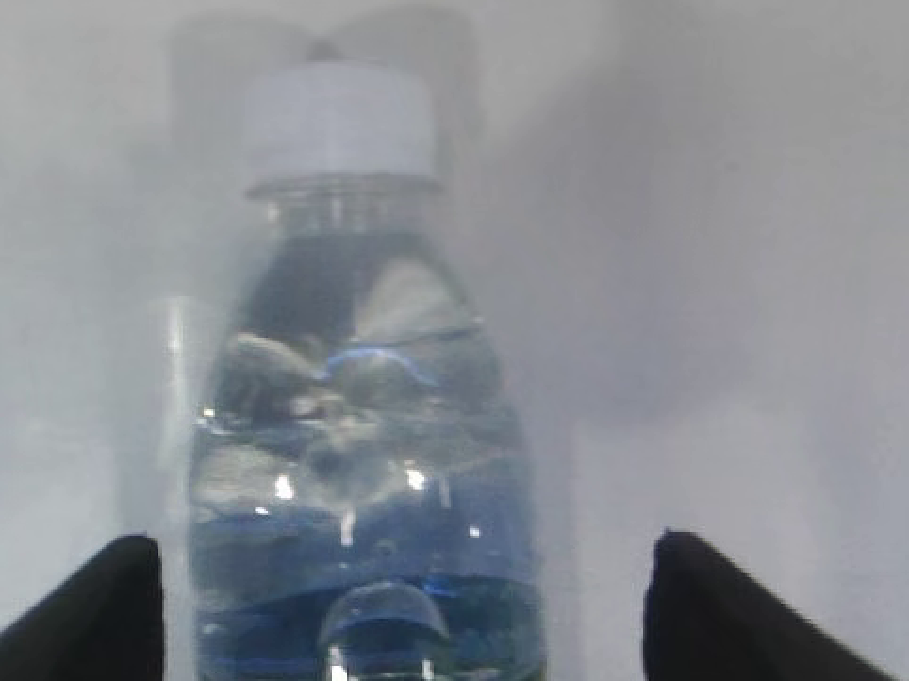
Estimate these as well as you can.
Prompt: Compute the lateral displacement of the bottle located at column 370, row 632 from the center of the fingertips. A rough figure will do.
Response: Just about 5 mm left.

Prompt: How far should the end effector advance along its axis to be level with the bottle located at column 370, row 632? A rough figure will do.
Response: 13 mm in the pointing direction.

